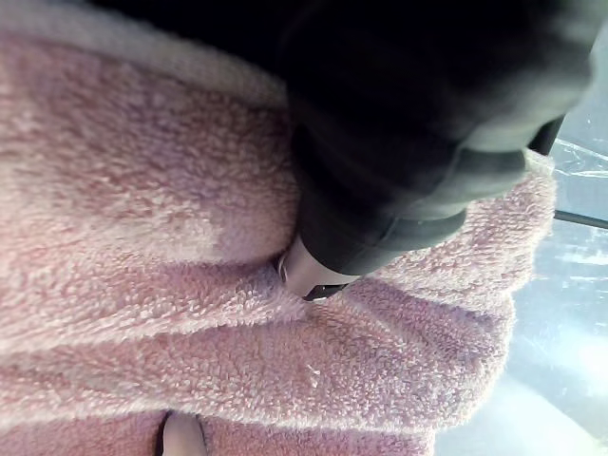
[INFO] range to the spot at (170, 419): 9.6 cm
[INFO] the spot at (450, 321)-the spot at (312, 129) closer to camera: the spot at (312, 129)
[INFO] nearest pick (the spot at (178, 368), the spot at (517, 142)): the spot at (517, 142)
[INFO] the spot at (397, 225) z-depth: 7.7 cm
